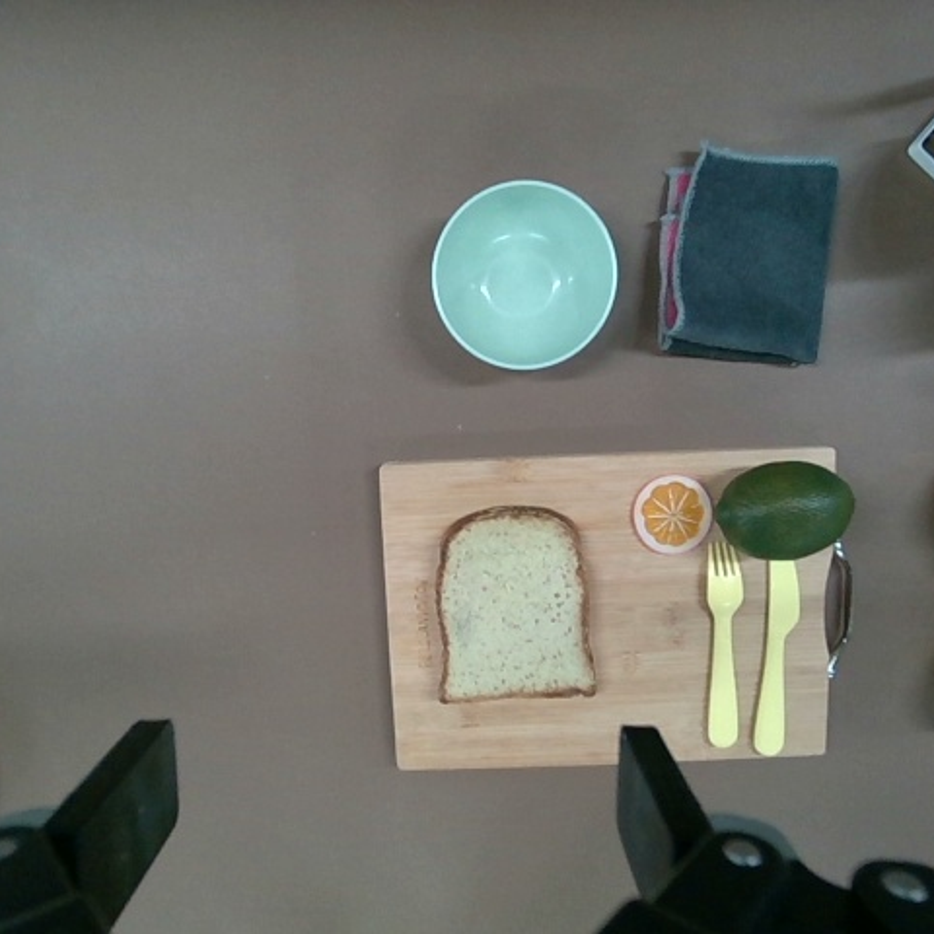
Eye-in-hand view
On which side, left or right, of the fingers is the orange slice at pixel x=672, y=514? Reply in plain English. Relative to my fingers, the orange slice at pixel x=672, y=514 is on my right.
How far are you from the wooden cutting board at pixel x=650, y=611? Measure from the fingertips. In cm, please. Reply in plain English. The distance from the fingertips to the wooden cutting board at pixel x=650, y=611 is 42.6 centimeters.
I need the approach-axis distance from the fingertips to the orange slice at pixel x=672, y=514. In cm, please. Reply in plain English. The approach-axis offset between the TCP and the orange slice at pixel x=672, y=514 is 37.8 centimeters.
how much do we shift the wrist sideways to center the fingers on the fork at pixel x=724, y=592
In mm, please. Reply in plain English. To line the gripper up with the fork at pixel x=724, y=592, it needs to move 210 millimeters right.
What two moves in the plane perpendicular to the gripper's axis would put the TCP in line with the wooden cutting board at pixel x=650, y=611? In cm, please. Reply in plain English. The alignment correction needed for the wooden cutting board at pixel x=650, y=611 in gripper coordinates is 16.0 centimeters right and 9.1 centimeters down.
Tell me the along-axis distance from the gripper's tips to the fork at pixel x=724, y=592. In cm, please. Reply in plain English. The fork at pixel x=724, y=592 lies ahead of the gripper tips, along the gripper axis, by 37.3 centimeters.
